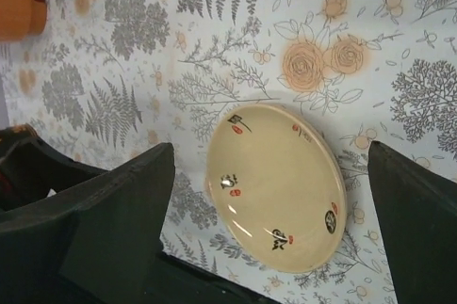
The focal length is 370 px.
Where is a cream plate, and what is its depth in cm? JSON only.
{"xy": [275, 185], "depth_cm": 34.1}
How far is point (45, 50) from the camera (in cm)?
59.9
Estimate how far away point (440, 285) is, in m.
0.084
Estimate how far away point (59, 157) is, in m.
0.330
